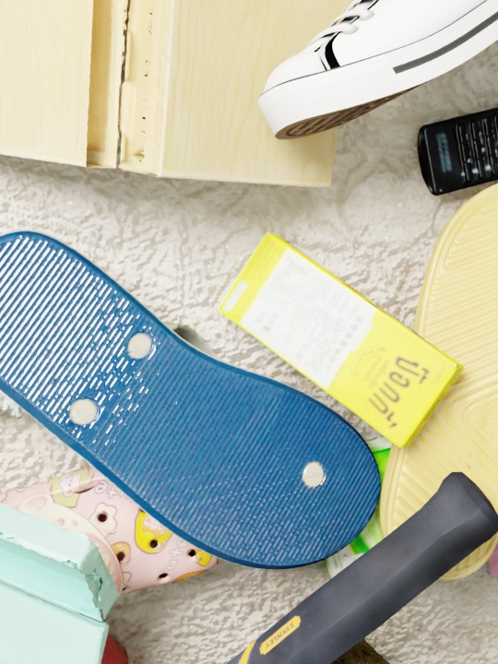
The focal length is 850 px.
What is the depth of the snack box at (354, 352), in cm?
52.3
